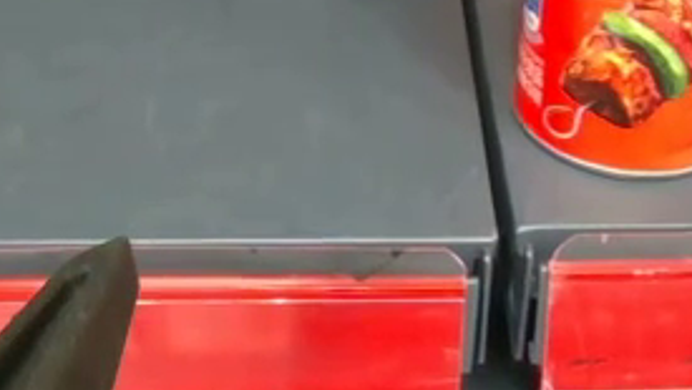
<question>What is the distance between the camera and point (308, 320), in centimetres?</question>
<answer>20.6 centimetres.</answer>
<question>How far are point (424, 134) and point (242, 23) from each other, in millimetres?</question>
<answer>76 millimetres.</answer>
